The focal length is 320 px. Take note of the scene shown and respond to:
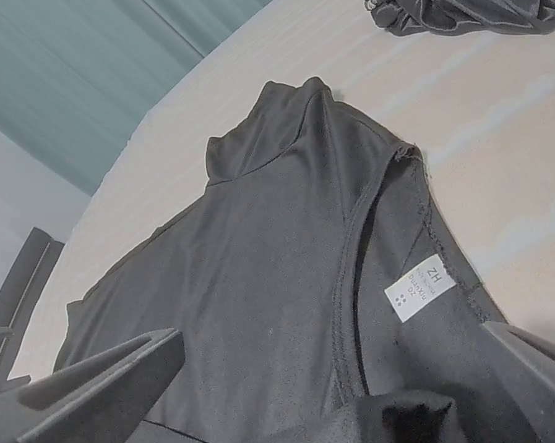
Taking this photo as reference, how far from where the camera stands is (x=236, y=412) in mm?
181

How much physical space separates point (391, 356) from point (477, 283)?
0.167ft

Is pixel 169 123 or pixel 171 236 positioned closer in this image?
pixel 171 236

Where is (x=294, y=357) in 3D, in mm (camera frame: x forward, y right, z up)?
(178, 8, -77)

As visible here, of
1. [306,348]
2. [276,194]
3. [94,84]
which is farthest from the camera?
[94,84]

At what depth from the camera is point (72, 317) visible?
52.0 cm

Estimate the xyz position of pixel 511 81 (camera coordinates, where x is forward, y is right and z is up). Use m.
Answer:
(0.160, 0.149, 0.086)

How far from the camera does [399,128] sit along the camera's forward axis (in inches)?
8.51

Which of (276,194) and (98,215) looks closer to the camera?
(276,194)

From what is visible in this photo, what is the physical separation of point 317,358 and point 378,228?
7.9 cm

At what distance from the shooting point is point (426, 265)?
5.79 inches

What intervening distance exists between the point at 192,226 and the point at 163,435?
0.207 m

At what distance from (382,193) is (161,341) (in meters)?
0.149

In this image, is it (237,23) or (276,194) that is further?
(237,23)

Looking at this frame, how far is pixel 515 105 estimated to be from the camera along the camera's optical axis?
15.2 cm

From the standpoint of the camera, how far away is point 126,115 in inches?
75.68

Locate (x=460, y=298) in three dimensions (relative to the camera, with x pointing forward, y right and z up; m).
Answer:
(0.127, 0.079, -0.036)

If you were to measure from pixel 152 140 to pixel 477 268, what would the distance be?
955 millimetres

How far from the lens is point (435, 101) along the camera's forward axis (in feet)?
0.667

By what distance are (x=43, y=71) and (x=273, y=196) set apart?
2214mm

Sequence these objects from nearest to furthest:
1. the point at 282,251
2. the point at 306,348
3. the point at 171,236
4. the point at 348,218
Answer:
the point at 306,348, the point at 348,218, the point at 282,251, the point at 171,236

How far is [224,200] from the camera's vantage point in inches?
13.09

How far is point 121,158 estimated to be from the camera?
4.056 feet
